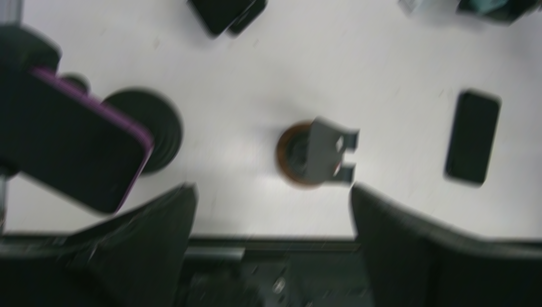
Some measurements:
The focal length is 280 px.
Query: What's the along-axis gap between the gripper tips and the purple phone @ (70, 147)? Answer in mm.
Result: Approximately 18 mm.
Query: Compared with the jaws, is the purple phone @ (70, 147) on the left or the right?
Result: Hmm, left.
